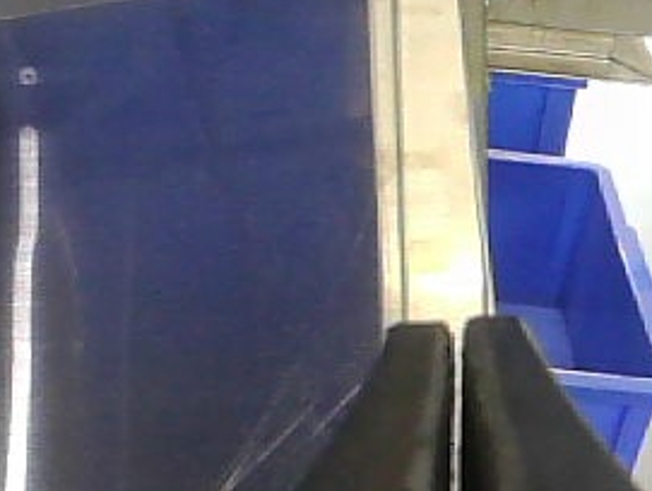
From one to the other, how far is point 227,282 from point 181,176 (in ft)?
0.244

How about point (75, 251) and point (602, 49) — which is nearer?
point (75, 251)

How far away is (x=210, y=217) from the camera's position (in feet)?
1.429

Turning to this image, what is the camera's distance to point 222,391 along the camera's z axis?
0.357 meters

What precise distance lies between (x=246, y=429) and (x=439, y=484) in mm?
257

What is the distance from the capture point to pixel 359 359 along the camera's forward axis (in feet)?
1.197

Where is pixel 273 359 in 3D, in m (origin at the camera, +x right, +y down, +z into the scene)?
(-0.015, 0.034, 0.367)

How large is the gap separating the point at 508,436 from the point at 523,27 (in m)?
0.647

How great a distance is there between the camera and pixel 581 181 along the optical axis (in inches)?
48.25

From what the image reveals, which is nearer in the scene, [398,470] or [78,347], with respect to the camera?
[398,470]

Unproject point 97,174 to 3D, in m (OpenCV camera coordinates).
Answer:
(-0.086, -0.028, 0.466)

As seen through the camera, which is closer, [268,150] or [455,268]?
[455,268]

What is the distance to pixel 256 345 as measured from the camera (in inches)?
14.68

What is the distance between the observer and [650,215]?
179.3 centimetres

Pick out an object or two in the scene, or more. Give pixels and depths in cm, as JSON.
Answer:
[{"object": "small blue bin", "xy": [576, 268], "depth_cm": 123.8}]

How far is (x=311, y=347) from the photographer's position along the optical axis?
370 millimetres

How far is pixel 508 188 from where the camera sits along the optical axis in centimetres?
124.9

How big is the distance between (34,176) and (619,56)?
1.352ft
